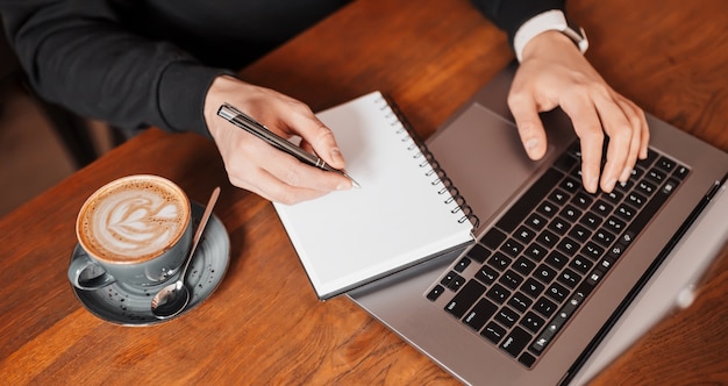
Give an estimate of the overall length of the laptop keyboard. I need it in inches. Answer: 9.6 inches
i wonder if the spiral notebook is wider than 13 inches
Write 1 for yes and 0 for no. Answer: 0
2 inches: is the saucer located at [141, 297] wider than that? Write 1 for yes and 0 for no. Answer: 1
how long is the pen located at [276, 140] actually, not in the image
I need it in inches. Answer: 5.7 inches
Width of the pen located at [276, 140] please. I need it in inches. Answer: 0.4 inches
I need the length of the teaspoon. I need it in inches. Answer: 5.1 inches
